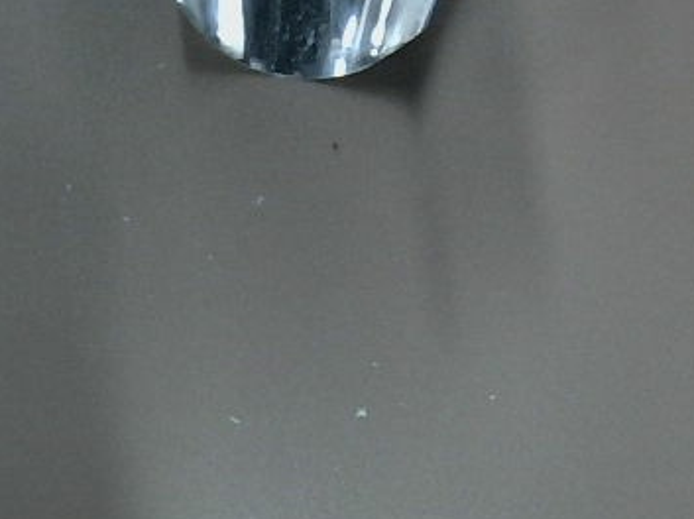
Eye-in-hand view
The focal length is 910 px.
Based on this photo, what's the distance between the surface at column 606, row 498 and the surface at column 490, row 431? 4.2 cm
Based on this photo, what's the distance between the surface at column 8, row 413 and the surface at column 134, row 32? 11.8 cm
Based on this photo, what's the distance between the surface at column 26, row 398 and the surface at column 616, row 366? 17.8 cm
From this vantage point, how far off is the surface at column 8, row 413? 26.3 cm
